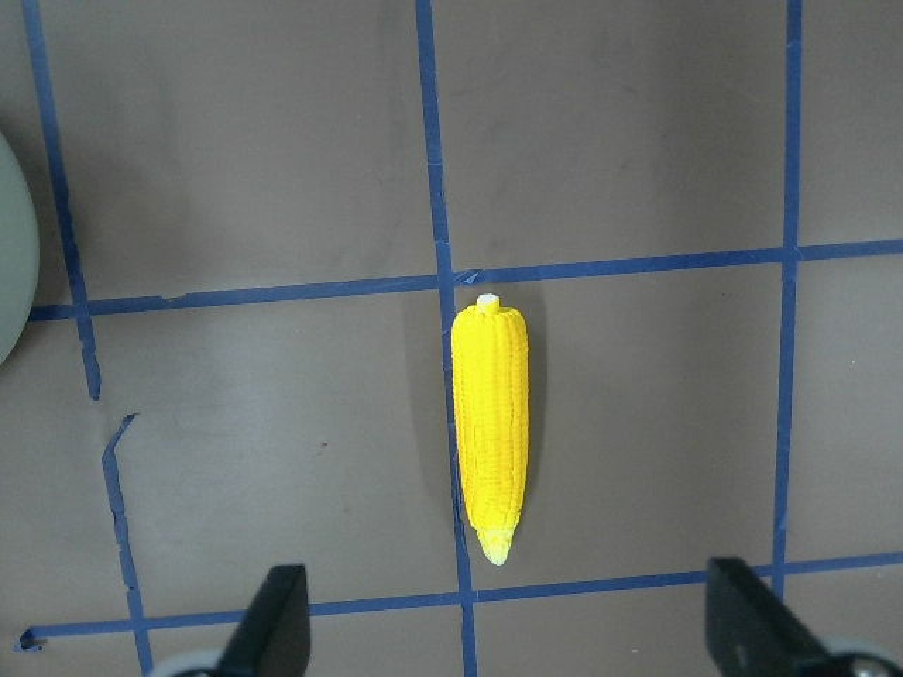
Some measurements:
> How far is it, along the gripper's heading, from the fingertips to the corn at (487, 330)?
Around 24.8 centimeters
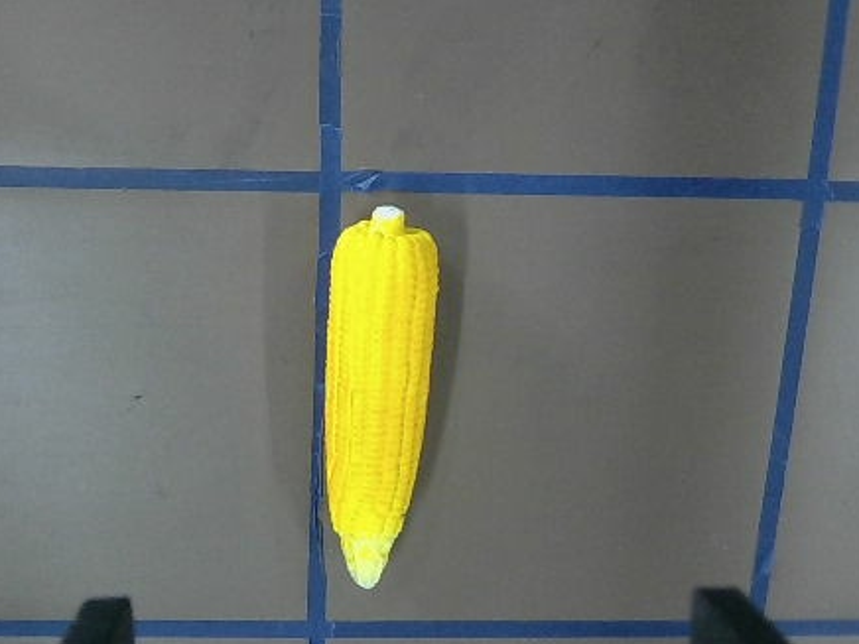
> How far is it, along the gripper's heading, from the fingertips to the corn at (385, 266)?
Around 24.3 centimeters
